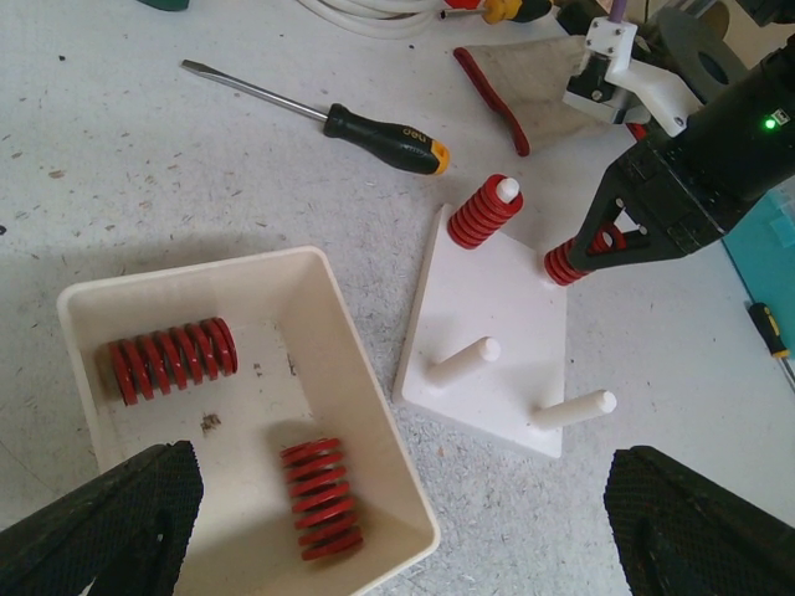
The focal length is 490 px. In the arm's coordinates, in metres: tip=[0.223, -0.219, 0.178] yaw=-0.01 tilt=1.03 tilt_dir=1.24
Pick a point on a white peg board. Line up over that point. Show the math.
White peg board: pixel (492, 309)
Going straight down, the gripper lands at: (249, 531)
Offset right in the picture ≈ 0.147 m
Offset up in the picture ≈ 0.148 m
Picture right, in the arm's axes = (cos(yaw), sin(yaw)) = (cos(-0.01), sin(-0.01)) = (1.000, -0.010)
Picture up, in the arm's axes = (-sin(yaw), cos(yaw)) = (0.010, 1.000)
Move = offset right × picture right + offset up × picture up = 0.147 × (1.000, -0.010) + 0.148 × (0.010, 1.000) = (0.148, 0.147) m
New position = tip + move = (0.223, -0.219) + (0.148, 0.147) = (0.371, -0.072) m
Distance to move = √(0.148² + 0.147²) = 0.209 m
Lined up before the move (within 0.02 m)? 0.209 ≥ 0.02, so no
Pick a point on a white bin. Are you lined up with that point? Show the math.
White bin: pixel (188, 273)
Going straight down, the gripper lands at: (249, 531)
Offset right in the picture ≈ -0.051 m
Offset up in the picture ≈ 0.093 m
Picture right, in the arm's axes = (cos(yaw), sin(yaw)) = (cos(-0.01), sin(-0.01)) = (1.000, -0.010)
Picture up, in the arm's axes = (-sin(yaw), cos(yaw)) = (0.010, 1.000)
Move = offset right × picture right + offset up × picture up = -0.051 × (1.000, -0.010) + 0.093 × (0.010, 1.000) = (-0.050, 0.094) m
New position = tip + move = (0.223, -0.219) + (-0.050, 0.094) = (0.173, -0.125) m
Distance to move = √((-0.050)² + 0.094²) = 0.106 m
Lined up (within 0.02 m)? 0.106 ≥ 0.02, so no
